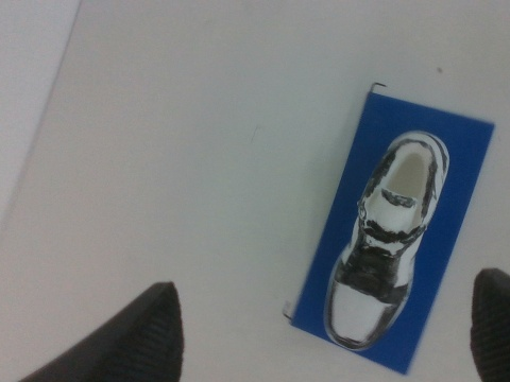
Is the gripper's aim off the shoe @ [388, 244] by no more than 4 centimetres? no
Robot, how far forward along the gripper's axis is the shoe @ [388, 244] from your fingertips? 17.9 centimetres
